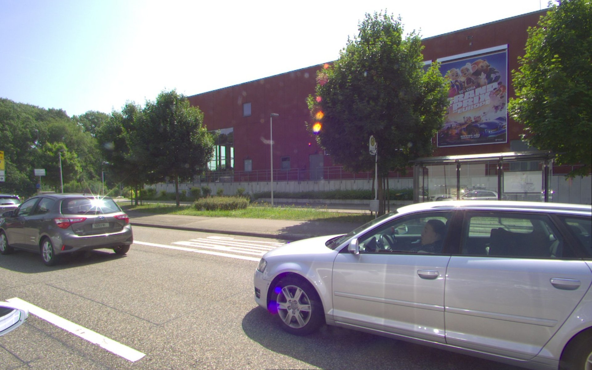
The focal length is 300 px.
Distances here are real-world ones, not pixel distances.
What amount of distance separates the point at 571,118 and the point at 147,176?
22.4m

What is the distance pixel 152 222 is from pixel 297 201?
13.2 meters

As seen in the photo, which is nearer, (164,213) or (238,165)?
(164,213)

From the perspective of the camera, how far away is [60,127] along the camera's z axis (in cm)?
7455

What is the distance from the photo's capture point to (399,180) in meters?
22.7

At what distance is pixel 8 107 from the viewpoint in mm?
66843

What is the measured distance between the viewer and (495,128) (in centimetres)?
2087

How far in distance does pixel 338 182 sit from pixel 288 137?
764 cm

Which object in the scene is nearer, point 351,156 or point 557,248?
point 557,248

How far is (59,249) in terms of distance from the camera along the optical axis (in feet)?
20.1

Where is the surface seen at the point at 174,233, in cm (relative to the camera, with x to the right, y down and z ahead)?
(-474, 160, 1177)

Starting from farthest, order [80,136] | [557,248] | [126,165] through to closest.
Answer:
[80,136] > [126,165] > [557,248]

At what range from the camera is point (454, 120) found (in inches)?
873

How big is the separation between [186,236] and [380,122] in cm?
836

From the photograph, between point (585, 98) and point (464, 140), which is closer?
point (585, 98)

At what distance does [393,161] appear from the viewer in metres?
12.4

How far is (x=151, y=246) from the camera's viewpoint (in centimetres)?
868

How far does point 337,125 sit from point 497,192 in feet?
45.0

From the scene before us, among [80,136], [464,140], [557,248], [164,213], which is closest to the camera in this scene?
[557,248]

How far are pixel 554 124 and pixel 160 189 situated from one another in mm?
37914

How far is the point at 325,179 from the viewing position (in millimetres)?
25843

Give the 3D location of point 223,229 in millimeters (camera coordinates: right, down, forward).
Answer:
(-2930, 1490, 12077)

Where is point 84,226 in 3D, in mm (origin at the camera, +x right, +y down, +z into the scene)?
(-4558, 751, 6525)
